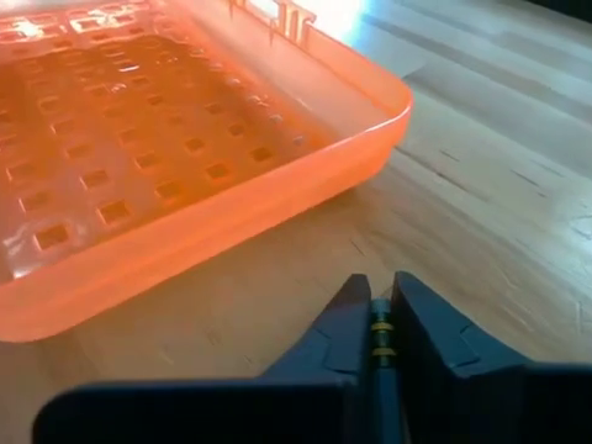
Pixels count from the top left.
Compared with the spot at pixel <580, 398>, is the spot at pixel <448, 339> farther from the camera?
Answer:
Yep.
Nearer to camera: the spot at pixel <237, 405>, or the spot at pixel <407, 369>? Use a full sentence.
Answer:
Between the spot at pixel <237, 405> and the spot at pixel <407, 369>, the lens is nearest to the spot at pixel <237, 405>.
Depth reading at the spot at pixel <432, 316>? (Unit: m) Use a full sentence.
Answer:
The spot at pixel <432, 316> appears at a camera distance of 0.07 metres.
How much distance lies between the spot at pixel <448, 339> and the spot at pixel <283, 361>, point to point? (Unit: m) Use a full sentence.
Answer:
The distance from the spot at pixel <448, 339> to the spot at pixel <283, 361> is 0.03 metres.
camera to the spot at pixel <283, 361> distance pls
(Unit: m) Use a full sentence.
Answer:
The z-distance from the camera to the spot at pixel <283, 361> is 0.06 metres.
Checking: how far is the spot at pixel <423, 318> from my camera right now? (Unit: m) Use a full sentence.
Answer:
The estimated depth of the spot at pixel <423, 318> from the camera is 0.07 metres.
